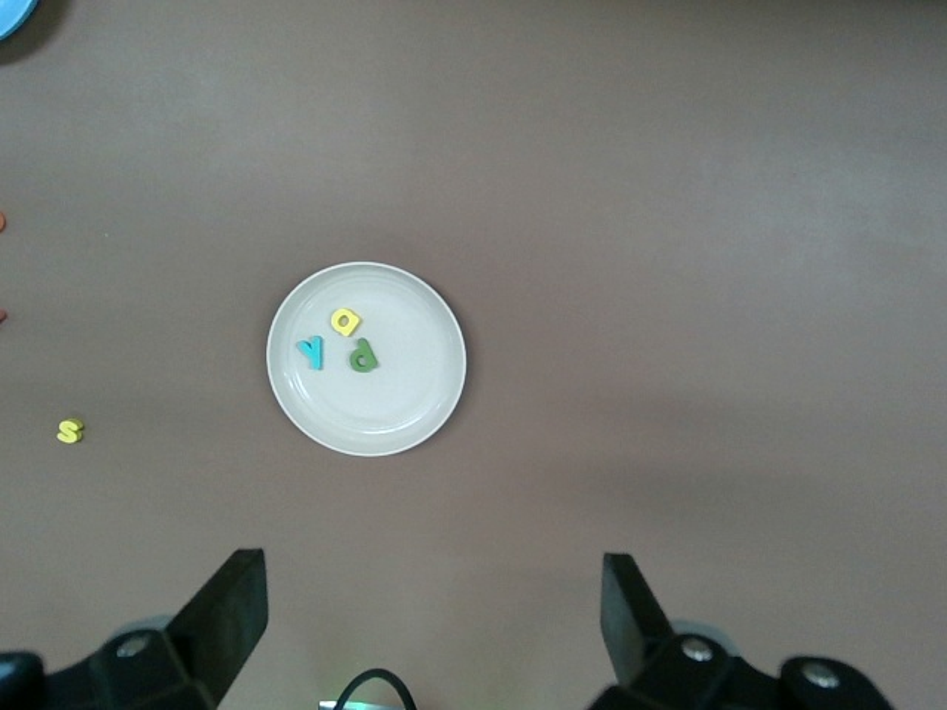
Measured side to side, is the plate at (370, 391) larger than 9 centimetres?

yes

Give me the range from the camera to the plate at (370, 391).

60 centimetres

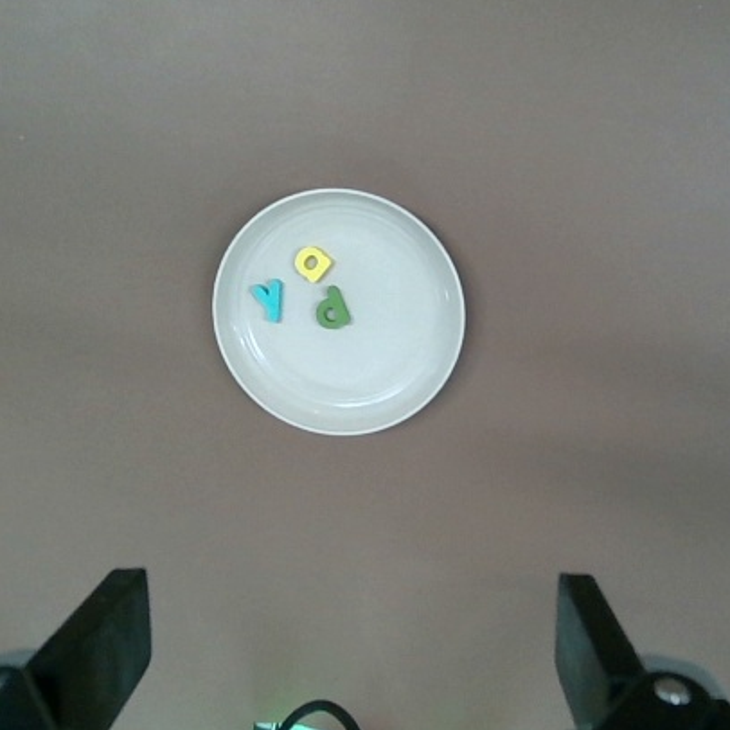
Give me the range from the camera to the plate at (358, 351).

57 centimetres

